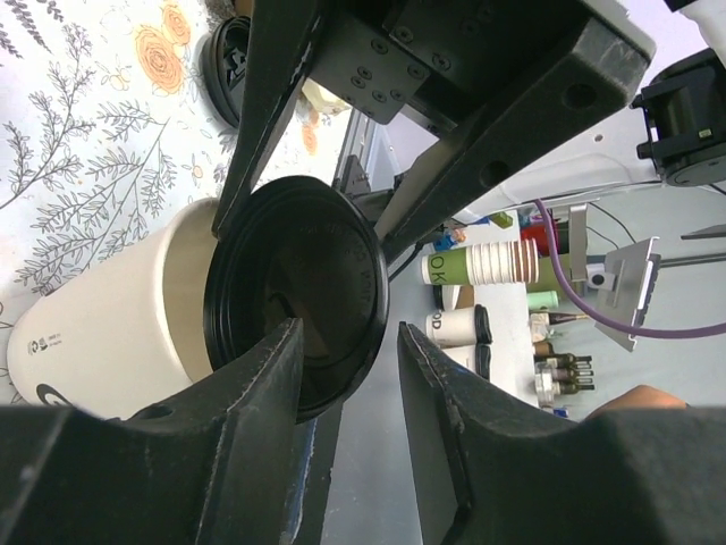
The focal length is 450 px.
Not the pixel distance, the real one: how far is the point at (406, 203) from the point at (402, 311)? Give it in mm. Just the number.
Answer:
628
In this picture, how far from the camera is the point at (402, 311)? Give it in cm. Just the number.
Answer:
77.4
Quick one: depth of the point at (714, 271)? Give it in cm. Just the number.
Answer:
249.1
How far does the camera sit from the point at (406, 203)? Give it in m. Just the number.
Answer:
0.155
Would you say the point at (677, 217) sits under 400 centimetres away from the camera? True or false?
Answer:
true
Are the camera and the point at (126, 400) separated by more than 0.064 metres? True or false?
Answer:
true
